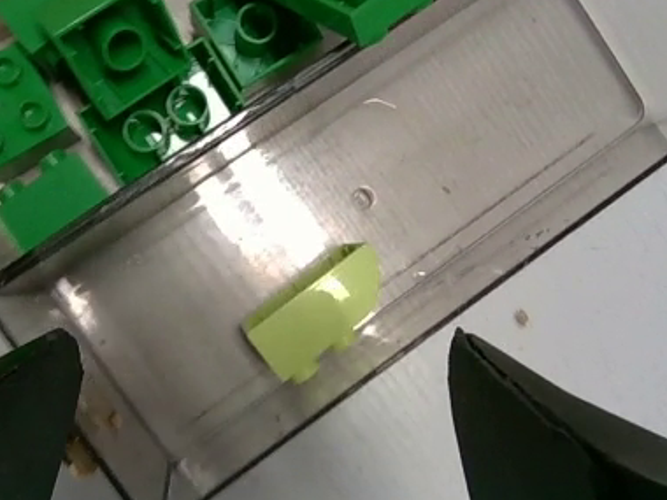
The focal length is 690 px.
Input: how far is it the spot at pixel x=297, y=153 to the spot at pixel x=206, y=323
[cm] Digits only.
Output: 6.9
Input: What's the range from the camera to the spot at pixel x=636, y=42? [cm] Digits only.
Output: 26.9
Input: Next, the distance between the spot at pixel x=99, y=100 and the spot at pixel x=116, y=458. [cm] Digits only.
Output: 10.1
Input: Which one's further back, the spot at pixel x=297, y=153 or the spot at pixel x=116, y=458?
Output: spot at pixel x=297, y=153
Input: How much distance separates the camera from the spot at pixel x=418, y=250? [cm] Digits only.
Output: 25.4
Input: Is the separation between the spot at pixel x=206, y=323 and the camera under 53 cm?
Output: yes
Input: So how far is the spot at pixel x=653, y=306 from the spot at pixel x=418, y=250? [cm] Digits only.
Output: 9.6
